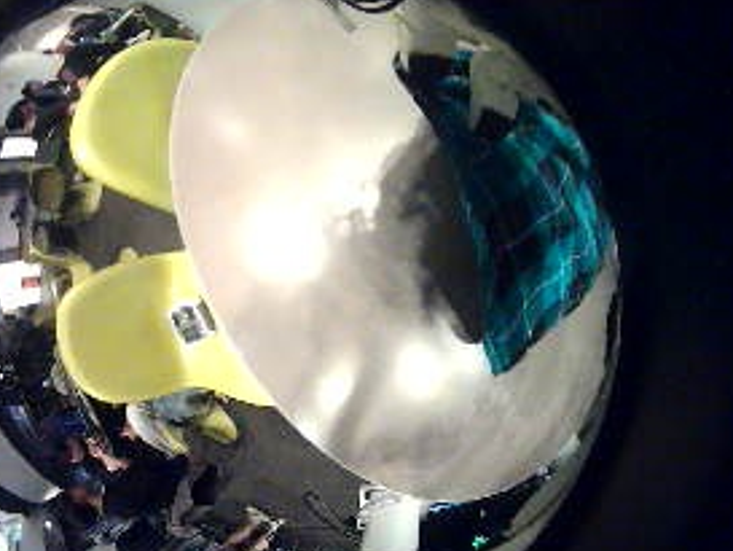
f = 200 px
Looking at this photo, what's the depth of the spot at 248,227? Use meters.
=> roughly 0.145 meters
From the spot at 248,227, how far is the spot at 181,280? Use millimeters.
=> roughly 557 millimeters
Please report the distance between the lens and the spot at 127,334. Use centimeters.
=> roughly 27.8 centimeters
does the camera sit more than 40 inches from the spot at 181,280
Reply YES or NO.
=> NO
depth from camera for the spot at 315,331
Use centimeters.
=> roughly 15.4 centimeters
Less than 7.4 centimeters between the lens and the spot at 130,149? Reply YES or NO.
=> NO
